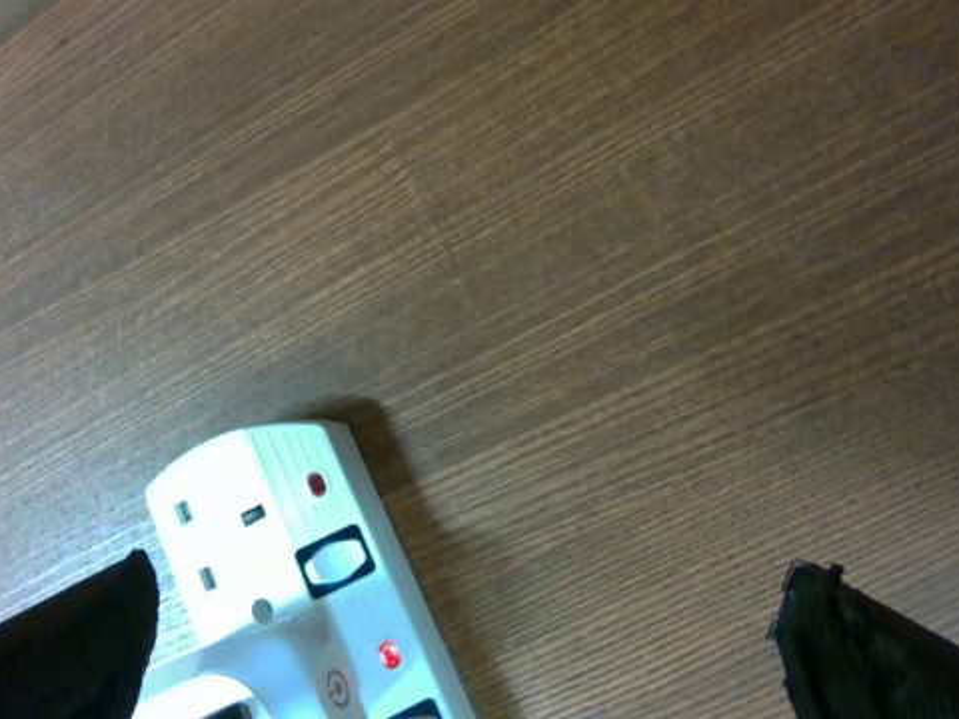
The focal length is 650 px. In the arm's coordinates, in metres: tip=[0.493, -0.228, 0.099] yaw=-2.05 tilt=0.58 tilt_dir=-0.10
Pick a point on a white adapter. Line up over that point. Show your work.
White adapter: at (318, 636)
Spot straight below the gripper: (552, 507)
Gap right in the picture ≈ -0.058 m
Gap up in the picture ≈ -0.031 m
Picture right, in the arm's axes = (cos(yaw), sin(yaw)) = (cos(-2.05), sin(-2.05)) = (-0.461, -0.887)
Picture up, in the arm's axes = (-sin(yaw), cos(yaw)) = (0.887, -0.461)
Move = gap right * picture right + gap up * picture up = -0.058 * (-0.461, -0.887) + (-0.031) * (0.887, -0.461) = (-0.001, 0.066) m
New position = tip + move = (0.493, -0.228) + (-0.001, 0.066) = (0.492, -0.162) m
Distance to move = sqrt((-0.001)^2 + 0.066^2) = 0.066 m
Lined up before the move (within 0.02 m)? 0.066 >= 0.02, so no
